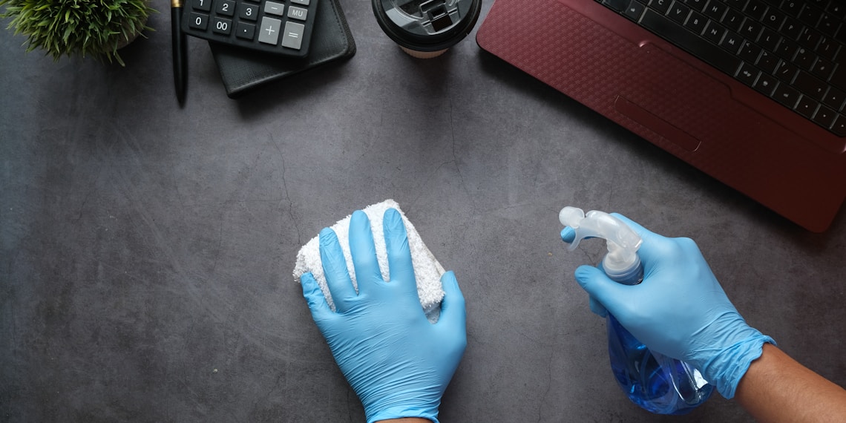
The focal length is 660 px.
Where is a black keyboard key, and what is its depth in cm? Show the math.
Location: (690, 42)
Opposite edges: (643, 15), (737, 67)
Apparent size = sqrt((737 - 643)^2 + (67 - 15)^2) = 107 px
Real size ≈ 9.0 cm
Depth = focal length * real size / apparent size = 660 * 9.0 / 107 = 55.5 cm
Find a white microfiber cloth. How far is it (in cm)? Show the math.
Location: (417, 259)
Opposite edges: (306, 243), (442, 272)
Apparent size = sqrt((442 - 306)^2 + (272 - 243)^2) = 139 px
Real size ≈ 12.1 cm
Depth = focal length * real size / apparent size = 660 * 12.1 / 139 = 57.5 cm
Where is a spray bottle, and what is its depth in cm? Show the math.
Location: (622, 346)
Opposite edges: (589, 211), (674, 412)
Apparent size = sqrt((674 - 589)^2 + (412 - 211)^2) = 218 px
Real size ≈ 18.5 cm
Depth = focal length * real size / apparent size = 660 * 18.5 / 218 = 56.0 cm
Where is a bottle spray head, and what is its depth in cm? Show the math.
Location: (612, 237)
Opposite edges: (567, 206), (640, 269)
Apparent size = sqrt((640 - 567)^2 + (269 - 206)^2) = 96 px
Real size ≈ 7.1 cm
Depth = focal length * real size / apparent size = 660 * 7.1 / 96 = 48.8 cm
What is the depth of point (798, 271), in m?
0.60
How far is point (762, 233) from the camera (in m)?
0.60
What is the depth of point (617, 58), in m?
0.57
